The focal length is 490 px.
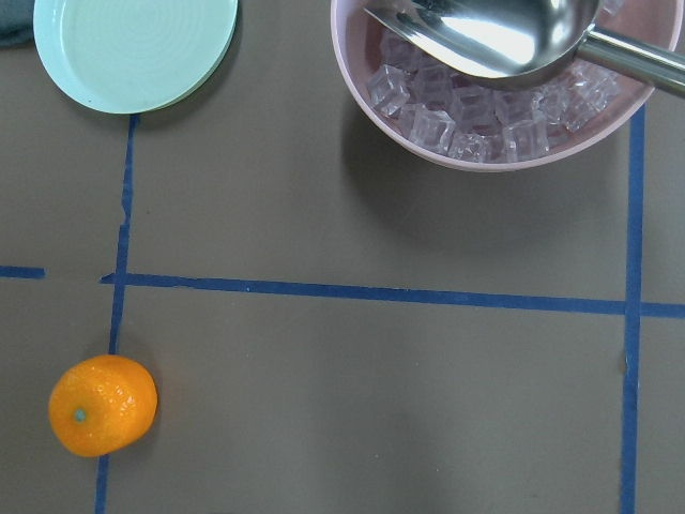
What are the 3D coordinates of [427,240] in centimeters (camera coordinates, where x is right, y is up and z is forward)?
(6.5, 1.2, 38.3)

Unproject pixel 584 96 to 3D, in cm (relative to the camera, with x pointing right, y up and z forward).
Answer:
(15.5, 10.2, 31.9)

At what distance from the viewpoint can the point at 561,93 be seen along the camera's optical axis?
32.1 cm

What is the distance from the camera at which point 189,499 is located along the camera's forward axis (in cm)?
39.8

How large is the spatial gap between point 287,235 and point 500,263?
16.7cm

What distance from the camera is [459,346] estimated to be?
14.72 inches

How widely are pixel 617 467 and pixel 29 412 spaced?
47.2cm

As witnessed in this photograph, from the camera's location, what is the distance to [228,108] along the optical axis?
416mm

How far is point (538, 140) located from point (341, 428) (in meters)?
0.253

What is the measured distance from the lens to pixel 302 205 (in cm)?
40.0

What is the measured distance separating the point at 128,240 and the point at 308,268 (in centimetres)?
15.9

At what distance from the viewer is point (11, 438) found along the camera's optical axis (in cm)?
42.6

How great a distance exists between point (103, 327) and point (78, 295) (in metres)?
0.036

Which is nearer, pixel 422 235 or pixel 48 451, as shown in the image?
pixel 422 235

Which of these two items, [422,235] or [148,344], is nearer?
[422,235]

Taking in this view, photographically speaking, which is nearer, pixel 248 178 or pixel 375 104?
pixel 375 104

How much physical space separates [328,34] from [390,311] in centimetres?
23.1

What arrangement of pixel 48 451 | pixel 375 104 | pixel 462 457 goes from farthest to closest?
pixel 48 451 → pixel 462 457 → pixel 375 104

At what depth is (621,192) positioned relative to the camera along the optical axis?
36.4 centimetres

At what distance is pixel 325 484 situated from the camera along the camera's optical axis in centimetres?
38.2

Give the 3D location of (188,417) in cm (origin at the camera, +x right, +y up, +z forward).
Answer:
(-12.6, -13.2, 40.3)

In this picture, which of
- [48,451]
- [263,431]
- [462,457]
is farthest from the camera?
[48,451]

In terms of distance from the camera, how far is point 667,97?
363mm
